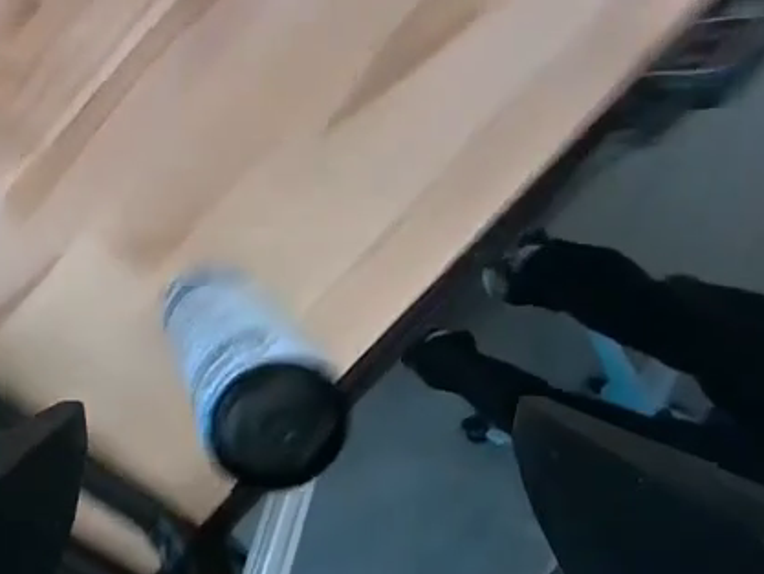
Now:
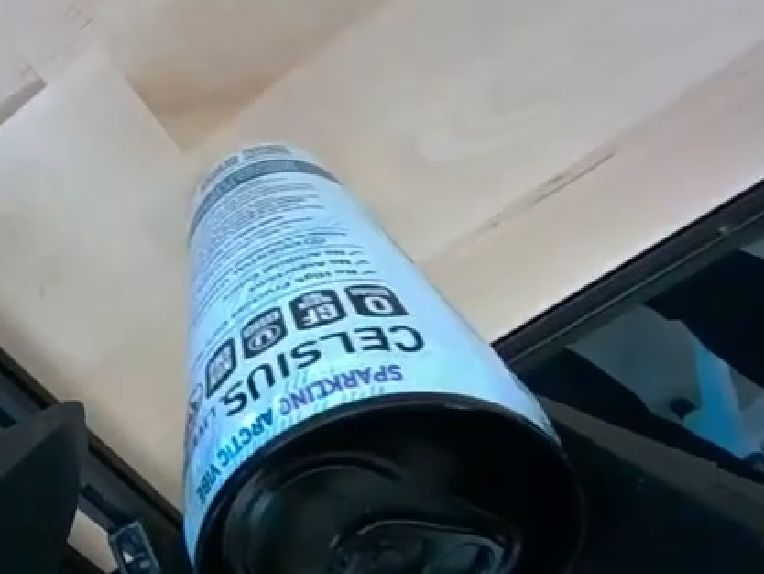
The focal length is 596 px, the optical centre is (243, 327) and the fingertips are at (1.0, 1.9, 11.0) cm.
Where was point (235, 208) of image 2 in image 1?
[187, 308]
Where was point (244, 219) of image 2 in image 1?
[193, 312]
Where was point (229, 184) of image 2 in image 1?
[179, 296]
